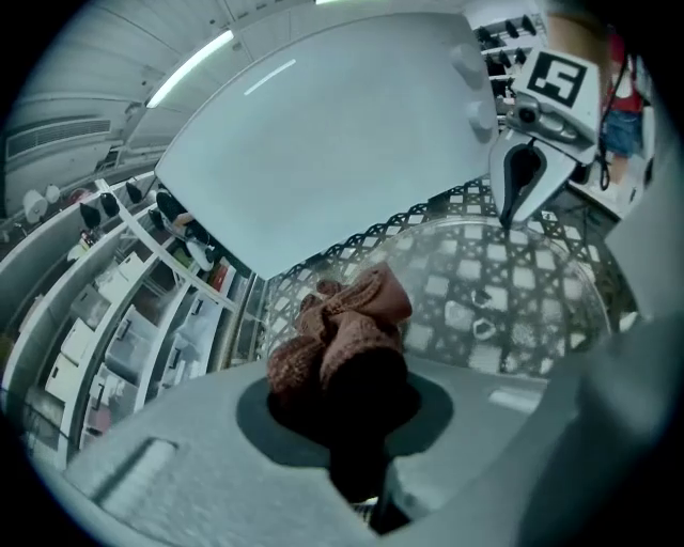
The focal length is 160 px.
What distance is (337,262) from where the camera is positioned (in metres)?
0.28

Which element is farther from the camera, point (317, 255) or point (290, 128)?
point (317, 255)

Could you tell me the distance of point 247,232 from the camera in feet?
0.69

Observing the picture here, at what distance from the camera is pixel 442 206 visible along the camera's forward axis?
25.1 cm

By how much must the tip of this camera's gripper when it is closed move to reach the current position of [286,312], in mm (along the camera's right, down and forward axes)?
(-99, 17, 143)

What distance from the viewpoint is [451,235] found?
0.20 metres

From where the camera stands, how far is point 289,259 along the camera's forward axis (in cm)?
25.6

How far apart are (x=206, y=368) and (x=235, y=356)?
1.53 metres

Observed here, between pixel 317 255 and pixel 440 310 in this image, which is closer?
pixel 440 310

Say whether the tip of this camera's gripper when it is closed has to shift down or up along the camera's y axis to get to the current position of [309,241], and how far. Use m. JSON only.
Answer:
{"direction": "up", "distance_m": 0.096}

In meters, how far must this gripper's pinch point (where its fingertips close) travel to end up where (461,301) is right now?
0.12

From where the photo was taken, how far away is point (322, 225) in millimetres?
229

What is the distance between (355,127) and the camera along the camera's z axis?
0.15 m

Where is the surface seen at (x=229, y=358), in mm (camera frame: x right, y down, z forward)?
(-187, 147, 215)

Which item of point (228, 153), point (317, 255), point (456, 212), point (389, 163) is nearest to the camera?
point (228, 153)

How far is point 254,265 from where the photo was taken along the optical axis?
256mm

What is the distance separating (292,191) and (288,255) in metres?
0.10

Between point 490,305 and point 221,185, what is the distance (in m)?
0.33

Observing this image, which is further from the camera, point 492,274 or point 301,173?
point 301,173

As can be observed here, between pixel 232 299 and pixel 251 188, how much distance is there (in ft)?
7.29

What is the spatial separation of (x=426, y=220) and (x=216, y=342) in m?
2.06

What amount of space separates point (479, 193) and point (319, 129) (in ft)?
0.93

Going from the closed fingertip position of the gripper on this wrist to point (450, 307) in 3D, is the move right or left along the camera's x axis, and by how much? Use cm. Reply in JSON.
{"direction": "right", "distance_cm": 10.3}

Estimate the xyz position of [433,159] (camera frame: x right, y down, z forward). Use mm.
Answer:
(130, -157, 185)

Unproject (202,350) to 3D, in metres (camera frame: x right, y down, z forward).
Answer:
(-1.254, 0.733, 1.091)

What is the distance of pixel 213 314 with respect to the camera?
1.39m

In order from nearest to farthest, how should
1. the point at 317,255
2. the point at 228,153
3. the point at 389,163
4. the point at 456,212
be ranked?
the point at 228,153 → the point at 389,163 → the point at 456,212 → the point at 317,255
